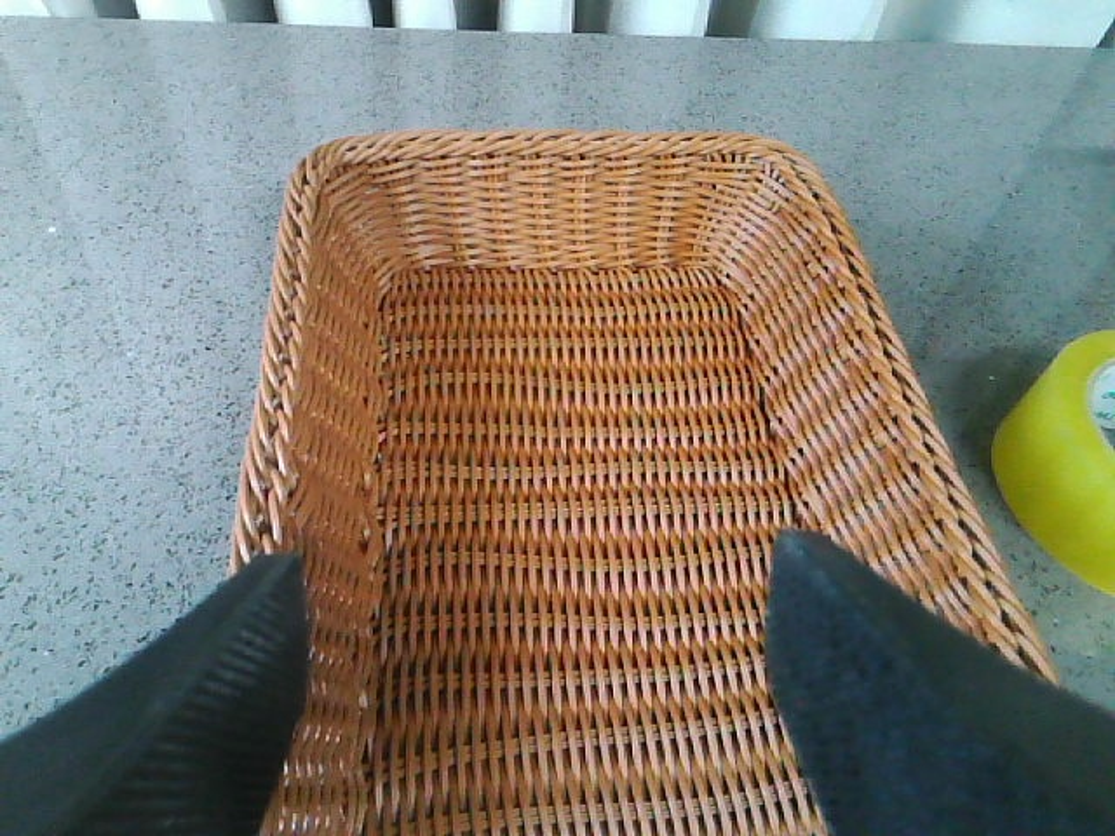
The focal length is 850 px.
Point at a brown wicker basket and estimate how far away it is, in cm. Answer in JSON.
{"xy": [570, 364], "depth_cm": 39.0}
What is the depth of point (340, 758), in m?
0.27
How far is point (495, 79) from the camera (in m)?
0.55
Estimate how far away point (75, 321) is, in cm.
39.7
